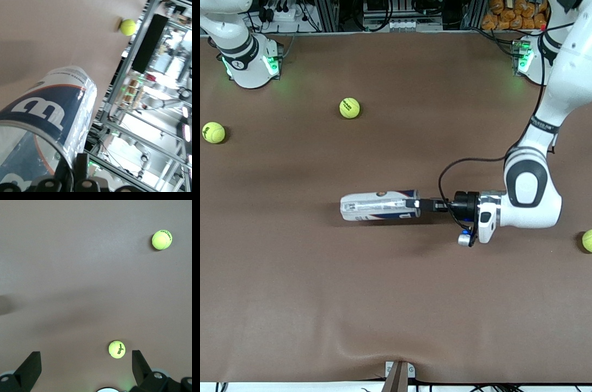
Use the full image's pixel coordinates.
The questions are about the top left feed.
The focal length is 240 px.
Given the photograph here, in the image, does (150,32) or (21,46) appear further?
(150,32)

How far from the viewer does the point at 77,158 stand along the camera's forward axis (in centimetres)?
15.4

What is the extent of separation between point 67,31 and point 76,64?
176mm

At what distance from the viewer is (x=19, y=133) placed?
0.208 meters

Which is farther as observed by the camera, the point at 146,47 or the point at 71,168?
the point at 146,47

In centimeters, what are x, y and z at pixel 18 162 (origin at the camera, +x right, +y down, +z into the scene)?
(-6.4, 5.4, 19.3)

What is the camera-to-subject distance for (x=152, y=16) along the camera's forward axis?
73.75 inches

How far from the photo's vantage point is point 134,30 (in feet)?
3.184

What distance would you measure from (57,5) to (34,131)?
347 millimetres

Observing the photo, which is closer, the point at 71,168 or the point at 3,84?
the point at 71,168

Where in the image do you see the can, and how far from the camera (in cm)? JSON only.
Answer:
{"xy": [45, 120], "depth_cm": 15.6}

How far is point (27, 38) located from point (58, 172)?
12.14 inches

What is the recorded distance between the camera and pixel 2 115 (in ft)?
0.506

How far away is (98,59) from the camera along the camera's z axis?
36.14 inches

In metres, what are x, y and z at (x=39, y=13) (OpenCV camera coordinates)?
(-0.096, -0.140, 0.390)

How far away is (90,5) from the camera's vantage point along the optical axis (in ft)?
1.911

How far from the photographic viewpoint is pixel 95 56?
846mm

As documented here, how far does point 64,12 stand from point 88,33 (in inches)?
8.01
